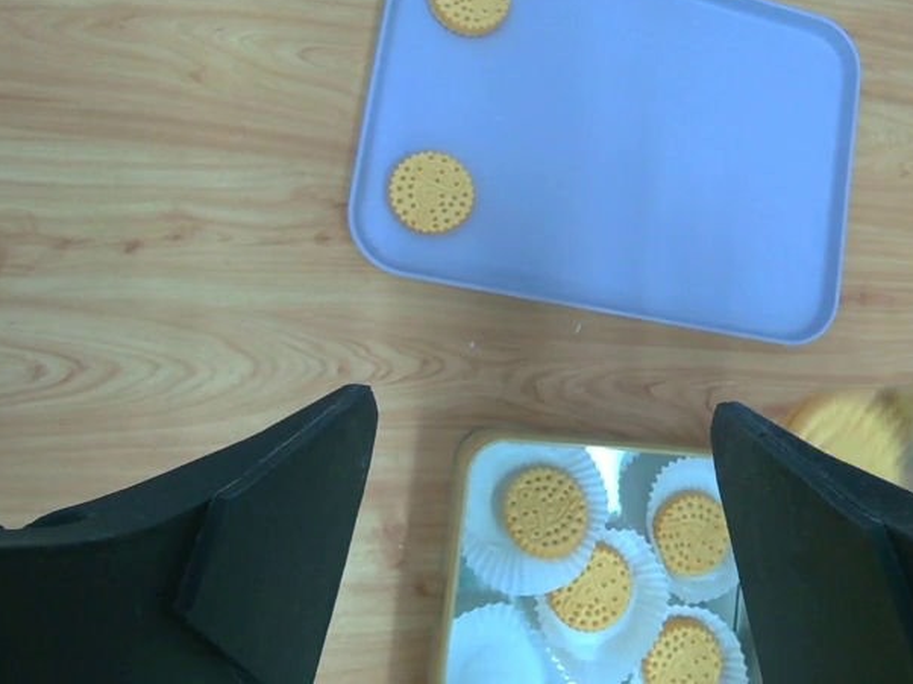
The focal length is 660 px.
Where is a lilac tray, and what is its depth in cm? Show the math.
Position in the image: (646, 114)
Edges: (369, 91), (850, 177)
Apparent size = √((850 - 369)² + (177 - 91)²) = 489 px
Physical size ≈ 31.2 cm
Distance from the camera = focal length · physical size / apparent size = 660 · 31.2 / 489 = 42.1 cm
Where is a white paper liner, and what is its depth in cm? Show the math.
Position in the image: (507, 569)
Edges: (529, 593), (541, 445)
Apparent size = √((541 - 529)² + (593 - 445)²) = 148 px
Physical size ≈ 7.8 cm
Distance from the camera = focal length · physical size / apparent size = 660 · 7.8 / 148 = 34.8 cm
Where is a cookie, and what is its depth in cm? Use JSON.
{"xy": [486, 5], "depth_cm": 38.4}
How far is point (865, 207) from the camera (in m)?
0.446
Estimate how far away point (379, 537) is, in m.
0.362
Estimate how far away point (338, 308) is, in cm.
36.5
